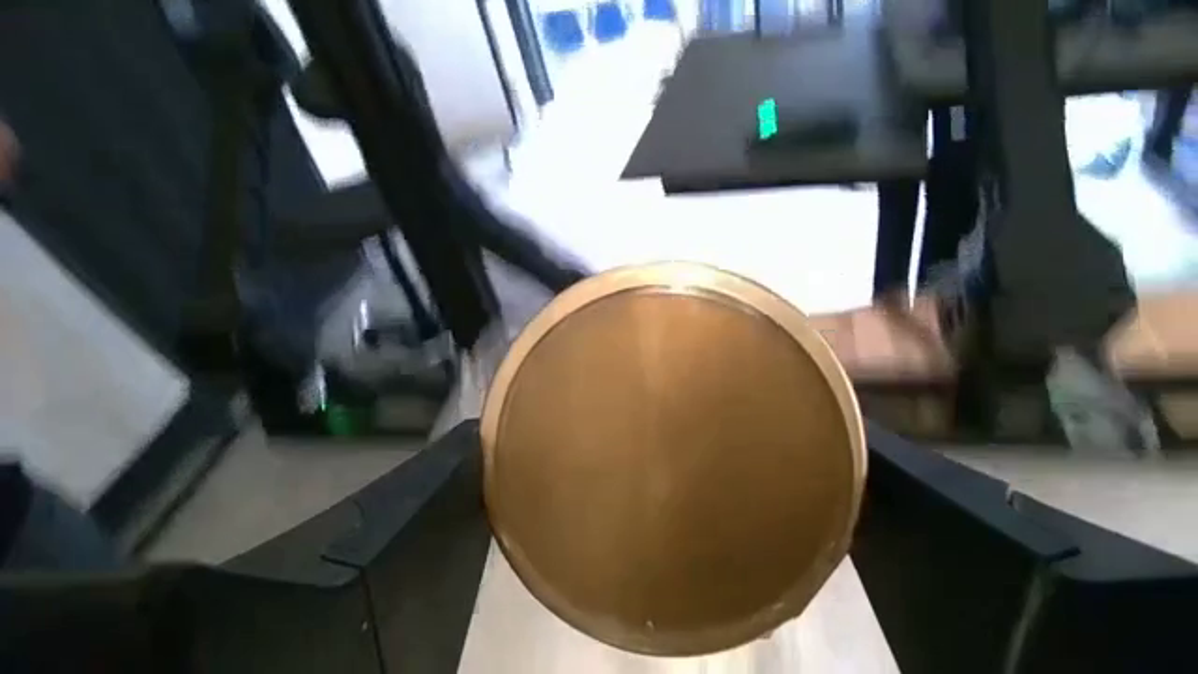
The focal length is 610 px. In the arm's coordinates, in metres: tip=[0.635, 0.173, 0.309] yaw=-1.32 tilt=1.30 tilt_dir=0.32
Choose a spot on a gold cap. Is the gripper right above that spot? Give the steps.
Gold cap: at (676, 459)
Where the gripper would land: (668, 441)
Gap right in the image ≈ 0.002 m
Gap up in the image ≈ -0.013 m
Image right, in the arm's axes = (cos(yaw), sin(yaw)) = (cos(-1.32), sin(-1.32)) = (0.248, -0.969)
Image up, in the arm's axes = (-sin(yaw), cos(yaw)) = (0.969, 0.248)
Move = gap right × image right + gap up × image up = 0.002 × (0.248, -0.969) + (-0.013) × (0.969, 0.248) = (-0.012, -0.005) m
Goal = tip + move = (0.635, 0.173) + (-0.012, -0.005) = (0.623, 0.168) m
Distance to move = √((-0.012)² + (-0.005)²) = 0.013 m
Lined up (within 0.02 m)? 0.013 < 0.02, so yes
